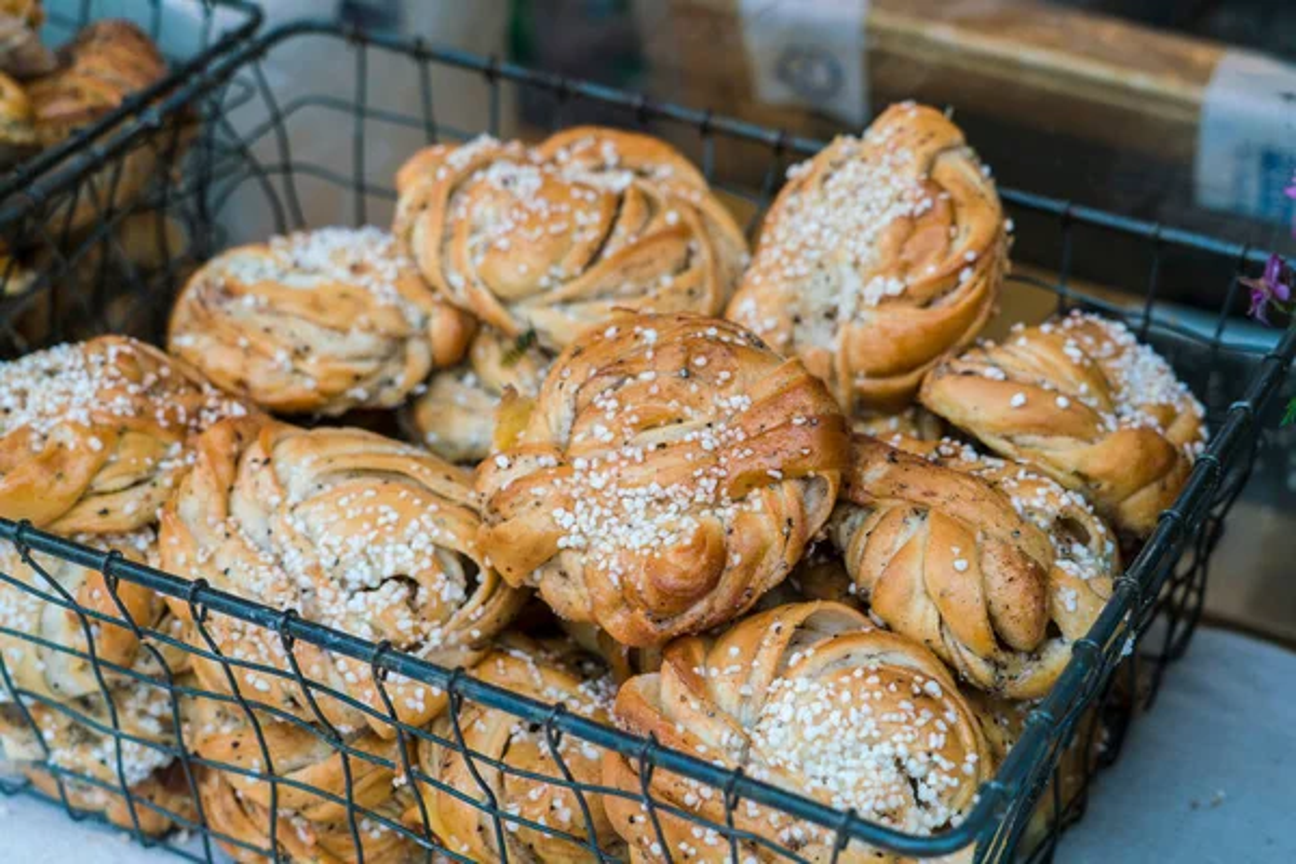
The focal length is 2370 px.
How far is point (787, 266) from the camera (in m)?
0.753
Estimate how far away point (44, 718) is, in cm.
73.6
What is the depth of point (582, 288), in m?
0.756
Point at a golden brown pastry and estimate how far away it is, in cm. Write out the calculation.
Location: (659, 478)
Edges: (487, 551), (832, 400)
Apparent span = √((832 − 487)² + (551 − 400)²) = 377 px
True span ≈ 10.5 cm
Distance from the camera = focal length × true span / apparent span = 2370 × 10.5 / 377 = 66.0 cm
